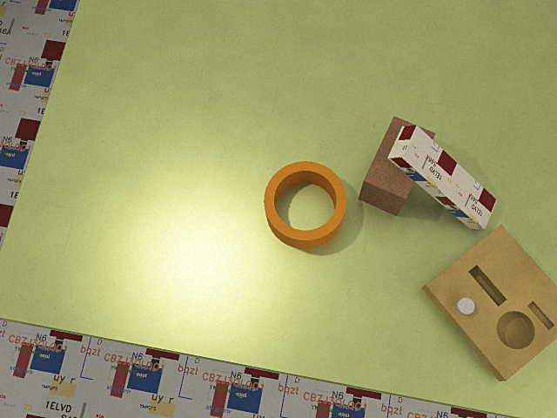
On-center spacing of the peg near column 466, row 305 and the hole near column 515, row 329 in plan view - 2.5 inches
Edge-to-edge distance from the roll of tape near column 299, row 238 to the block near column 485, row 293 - 4.9 inches
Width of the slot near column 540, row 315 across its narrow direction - 0.4 inches
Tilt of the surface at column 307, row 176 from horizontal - 90°
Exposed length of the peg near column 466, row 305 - 0.3 inches
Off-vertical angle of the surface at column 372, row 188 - 1°
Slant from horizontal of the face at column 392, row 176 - 0°
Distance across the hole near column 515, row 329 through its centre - 1.7 inches
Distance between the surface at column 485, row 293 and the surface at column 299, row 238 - 9.0 inches
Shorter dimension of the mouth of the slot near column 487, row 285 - 0.5 inches
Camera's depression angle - 73°
